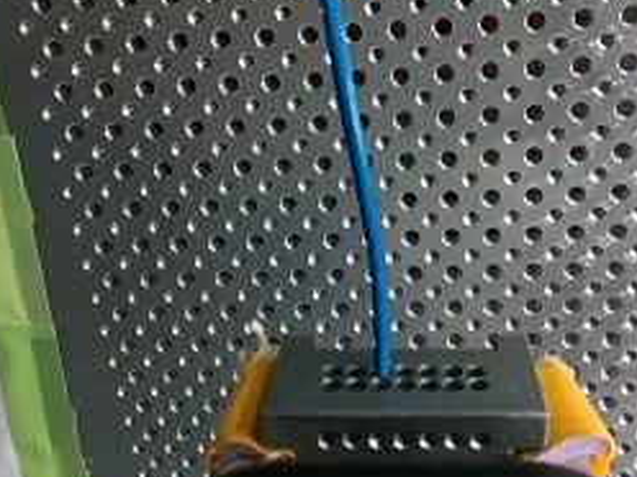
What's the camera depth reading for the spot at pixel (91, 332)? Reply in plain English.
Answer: The z-distance from the camera to the spot at pixel (91, 332) is 439 millimetres.
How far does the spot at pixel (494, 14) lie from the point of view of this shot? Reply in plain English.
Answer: The distance from the camera to the spot at pixel (494, 14) comes out to 334 millimetres.
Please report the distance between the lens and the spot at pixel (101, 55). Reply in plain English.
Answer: By my estimate, the spot at pixel (101, 55) is 374 millimetres from the camera.
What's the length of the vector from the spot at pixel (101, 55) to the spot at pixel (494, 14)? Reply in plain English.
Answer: The direct distance between the spot at pixel (101, 55) and the spot at pixel (494, 14) works out to 180 millimetres.
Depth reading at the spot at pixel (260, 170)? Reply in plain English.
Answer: The scene depth at the spot at pixel (260, 170) is 383 millimetres.
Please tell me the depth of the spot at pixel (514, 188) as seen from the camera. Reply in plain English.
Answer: The spot at pixel (514, 188) appears at a camera distance of 363 millimetres.
